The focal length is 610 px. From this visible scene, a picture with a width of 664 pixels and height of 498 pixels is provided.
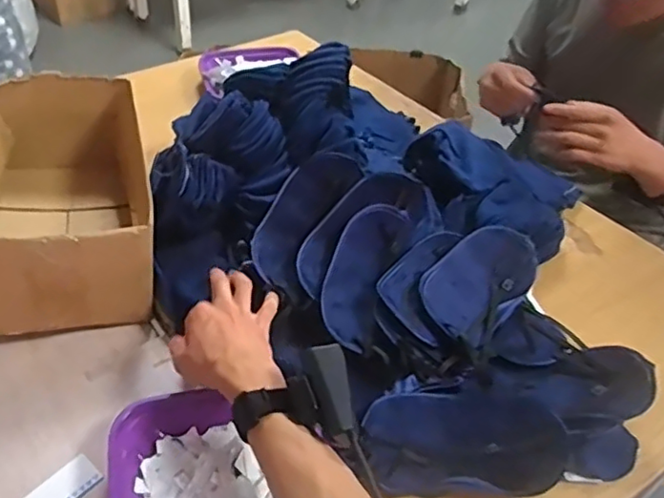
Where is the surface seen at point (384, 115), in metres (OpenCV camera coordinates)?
(0.081, -0.220, 1.041)

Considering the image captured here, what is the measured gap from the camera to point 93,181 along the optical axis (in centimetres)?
84.5

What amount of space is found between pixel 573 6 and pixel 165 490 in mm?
1004

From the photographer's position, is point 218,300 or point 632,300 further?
point 632,300

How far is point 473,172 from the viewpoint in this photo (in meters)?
0.817

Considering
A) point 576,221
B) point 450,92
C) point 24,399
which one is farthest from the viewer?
point 450,92

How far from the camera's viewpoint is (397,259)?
67.3cm

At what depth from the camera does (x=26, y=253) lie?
1.801 ft

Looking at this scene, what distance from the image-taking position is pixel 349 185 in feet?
2.254

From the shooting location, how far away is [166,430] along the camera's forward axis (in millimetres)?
541

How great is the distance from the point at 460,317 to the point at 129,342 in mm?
349

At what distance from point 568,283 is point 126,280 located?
0.534 meters

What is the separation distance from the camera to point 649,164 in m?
0.978

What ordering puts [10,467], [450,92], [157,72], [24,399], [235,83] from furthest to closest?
[450,92] → [157,72] → [235,83] → [24,399] → [10,467]

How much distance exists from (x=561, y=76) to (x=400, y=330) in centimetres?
71.4

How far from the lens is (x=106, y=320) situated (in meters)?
0.644

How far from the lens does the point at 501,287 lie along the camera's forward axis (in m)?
0.696

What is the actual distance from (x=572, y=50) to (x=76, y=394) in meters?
0.947

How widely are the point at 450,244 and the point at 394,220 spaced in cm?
7.0

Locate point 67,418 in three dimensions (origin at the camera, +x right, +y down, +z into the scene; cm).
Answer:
(-25.8, 16.4, 56.1)

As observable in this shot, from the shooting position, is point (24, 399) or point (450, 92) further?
point (450, 92)

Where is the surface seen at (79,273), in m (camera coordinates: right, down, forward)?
(-0.252, 0.024, 0.580)

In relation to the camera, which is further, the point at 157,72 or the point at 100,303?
the point at 157,72
